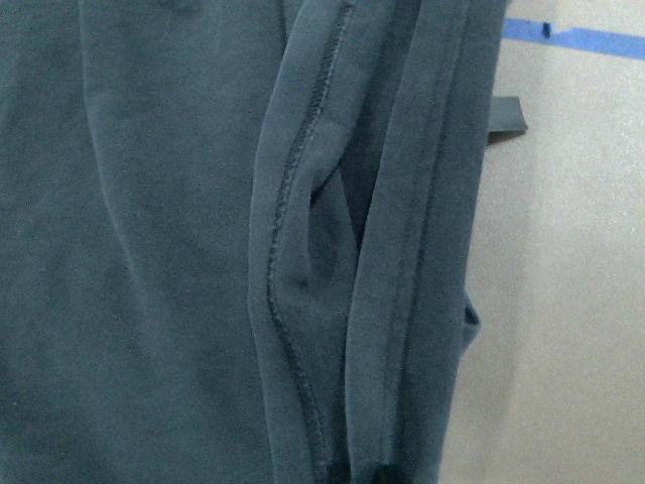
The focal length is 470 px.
In camera coordinates, pixel column 1, row 195 has a depth of 231 millimeters.
In camera coordinates, pixel column 271, row 312 has a depth of 172 millimeters.
In camera coordinates, pixel column 582, row 104 has a depth of 183 millimeters.
In camera coordinates, pixel column 172, row 210 has a depth of 203 millimeters.
In camera coordinates, pixel column 403, row 150 has a depth of 180 millimeters.
In camera coordinates, pixel column 158, row 133 has a depth of 216 millimeters.
